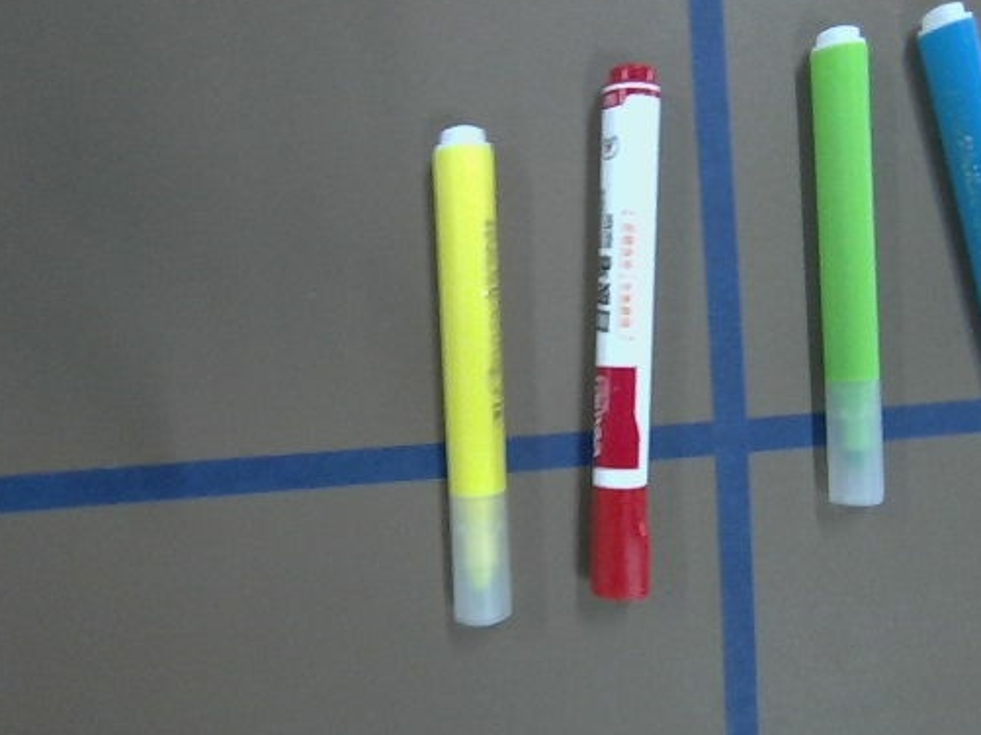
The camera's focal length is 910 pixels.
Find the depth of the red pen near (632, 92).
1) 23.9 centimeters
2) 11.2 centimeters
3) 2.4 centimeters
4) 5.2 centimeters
1)
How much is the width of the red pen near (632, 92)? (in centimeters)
1.5 centimeters
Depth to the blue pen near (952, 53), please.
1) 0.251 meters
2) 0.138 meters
1)
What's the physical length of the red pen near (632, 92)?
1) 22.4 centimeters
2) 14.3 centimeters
2)
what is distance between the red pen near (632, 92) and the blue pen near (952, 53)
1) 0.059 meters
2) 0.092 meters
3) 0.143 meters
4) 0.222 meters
2)
